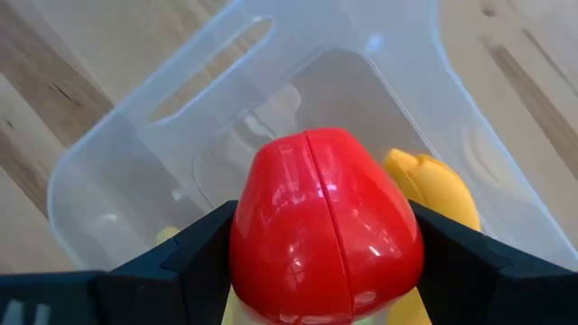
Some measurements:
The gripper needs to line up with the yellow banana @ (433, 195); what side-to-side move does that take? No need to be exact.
About 2 inches to the right, I think.
